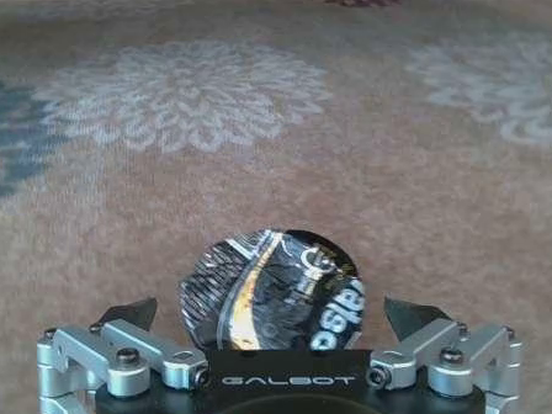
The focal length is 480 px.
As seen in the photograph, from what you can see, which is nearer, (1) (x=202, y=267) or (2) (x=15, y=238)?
(1) (x=202, y=267)

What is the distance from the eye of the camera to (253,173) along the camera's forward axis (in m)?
0.408

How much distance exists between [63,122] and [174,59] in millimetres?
206

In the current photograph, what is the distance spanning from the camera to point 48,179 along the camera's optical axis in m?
0.385

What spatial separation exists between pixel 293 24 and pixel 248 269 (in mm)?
628

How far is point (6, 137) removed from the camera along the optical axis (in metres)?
0.441

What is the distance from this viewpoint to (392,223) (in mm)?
361

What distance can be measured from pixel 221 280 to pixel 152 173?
18.3 cm

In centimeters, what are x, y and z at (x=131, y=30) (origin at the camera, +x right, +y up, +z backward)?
(-22.5, 27.5, -73.0)

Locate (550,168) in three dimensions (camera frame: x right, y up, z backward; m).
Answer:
(0.241, 0.034, -0.436)

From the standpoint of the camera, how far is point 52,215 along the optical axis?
0.349 meters

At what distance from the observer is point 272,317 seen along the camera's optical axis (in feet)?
0.772

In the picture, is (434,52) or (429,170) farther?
(434,52)

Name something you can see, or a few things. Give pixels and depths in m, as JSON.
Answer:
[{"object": "carpet", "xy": [231, 133], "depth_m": 0.463}]

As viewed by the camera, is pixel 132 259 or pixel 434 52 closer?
pixel 132 259

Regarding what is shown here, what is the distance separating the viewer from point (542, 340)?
0.280m

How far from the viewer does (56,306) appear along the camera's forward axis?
0.279 meters

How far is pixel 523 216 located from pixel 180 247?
25.8 centimetres
